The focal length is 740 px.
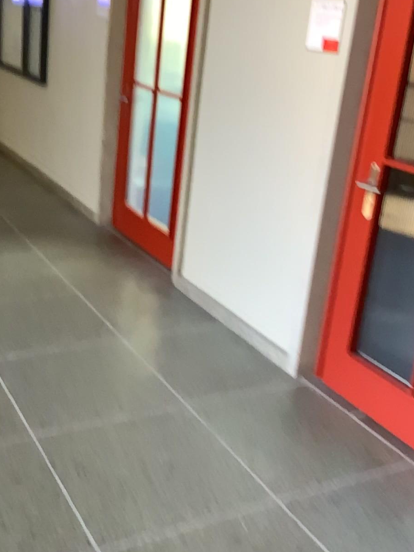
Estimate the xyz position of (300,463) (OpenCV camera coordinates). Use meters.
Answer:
(0.36, 0.73, 2.95)

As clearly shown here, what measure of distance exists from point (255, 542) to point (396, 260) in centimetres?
132

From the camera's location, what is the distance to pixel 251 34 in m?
3.72

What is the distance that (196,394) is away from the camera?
337 centimetres

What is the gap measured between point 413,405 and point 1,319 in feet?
6.96

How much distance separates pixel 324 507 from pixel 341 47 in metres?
1.85

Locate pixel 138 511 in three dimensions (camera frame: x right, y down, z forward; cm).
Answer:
(-24, 81, 257)

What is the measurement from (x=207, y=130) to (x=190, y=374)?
1.42 meters

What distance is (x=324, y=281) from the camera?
3.39 meters

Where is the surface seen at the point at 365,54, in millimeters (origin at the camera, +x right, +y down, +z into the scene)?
(664, -931, 3104)

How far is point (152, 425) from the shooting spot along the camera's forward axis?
3078mm

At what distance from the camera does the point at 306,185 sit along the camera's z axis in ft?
11.3

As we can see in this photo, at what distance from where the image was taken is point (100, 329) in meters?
3.91

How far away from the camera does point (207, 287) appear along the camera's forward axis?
14.0ft

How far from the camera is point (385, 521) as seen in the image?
8.77 ft

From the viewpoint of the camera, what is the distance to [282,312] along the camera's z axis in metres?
3.68
